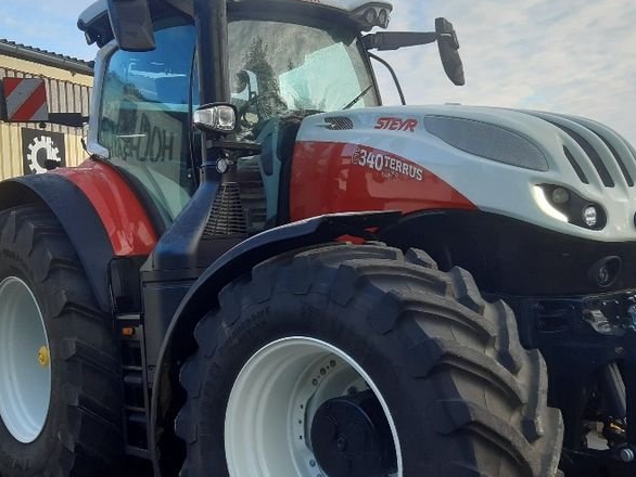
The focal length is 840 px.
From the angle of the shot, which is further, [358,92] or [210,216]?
[358,92]

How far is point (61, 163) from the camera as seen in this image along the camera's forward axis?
11.0 metres

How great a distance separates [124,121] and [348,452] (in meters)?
2.44

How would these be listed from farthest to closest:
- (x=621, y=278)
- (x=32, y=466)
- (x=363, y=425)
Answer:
(x=32, y=466)
(x=621, y=278)
(x=363, y=425)

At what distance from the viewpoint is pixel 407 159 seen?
10.5 feet

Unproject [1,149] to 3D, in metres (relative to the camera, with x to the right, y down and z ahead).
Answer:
(-3.84, -1.09, 10.17)

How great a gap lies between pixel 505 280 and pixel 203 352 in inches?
45.1

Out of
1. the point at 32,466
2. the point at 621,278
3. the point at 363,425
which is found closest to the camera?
the point at 363,425

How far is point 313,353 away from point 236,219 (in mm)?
1084

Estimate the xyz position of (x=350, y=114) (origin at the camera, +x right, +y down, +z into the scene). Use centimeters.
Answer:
(13, -52, 355)

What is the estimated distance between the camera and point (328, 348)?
2.68 metres

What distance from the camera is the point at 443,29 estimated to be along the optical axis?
4841 millimetres

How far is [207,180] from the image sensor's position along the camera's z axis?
375 cm

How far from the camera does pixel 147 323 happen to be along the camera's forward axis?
3.68 m

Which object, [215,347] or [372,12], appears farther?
[372,12]

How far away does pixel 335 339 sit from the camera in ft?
8.66

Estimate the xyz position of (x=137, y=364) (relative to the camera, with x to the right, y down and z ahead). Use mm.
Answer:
(-846, 592, 3896)

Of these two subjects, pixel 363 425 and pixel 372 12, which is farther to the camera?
pixel 372 12

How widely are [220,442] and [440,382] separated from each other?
942 mm

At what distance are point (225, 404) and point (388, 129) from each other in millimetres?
1254

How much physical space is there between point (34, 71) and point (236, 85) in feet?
24.3

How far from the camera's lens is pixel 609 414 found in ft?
10.3

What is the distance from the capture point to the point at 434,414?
93.3 inches
